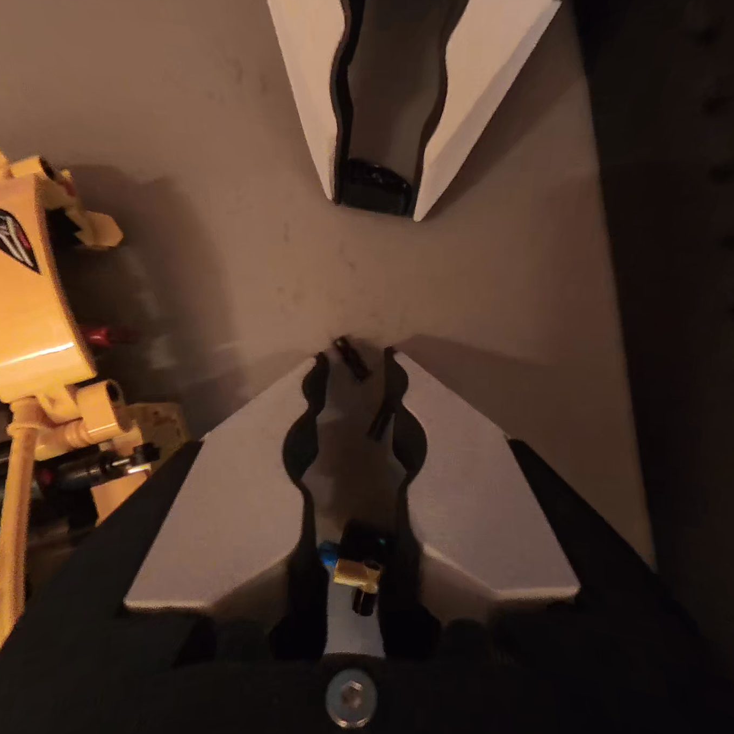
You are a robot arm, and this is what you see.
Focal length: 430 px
Is the small black pin at (351, 357) out past 9 inches from the camera? True or false?

False

For the log: distance between the grey table at (181, 64) and the small black pin at (351, 357)? Tell me briefly.

4.7 inches or so.

The grey table at (181, 64) — depth? Tell me briefly.

That's 6.3 inches.

Which object has the greater depth, pixel (690, 383) or pixel (168, 480)? Tell me briefly.

The more distant is pixel (690, 383).

Guess how far pixel (581, 396) is from the lens. Tell me briefly.

Approximately 6.2 inches.

What's the camera's distance to pixel (153, 390)? Tell me briefly.

Roughly 6.1 inches from the viewpoint.

Can you tell how far pixel (555, 689) is from the camera? Tell me briefly.

1.9 inches or so.

For the log: distance between pixel (690, 383) and pixel (153, 390)? Tell me briefly.

Approximately 7.2 inches.

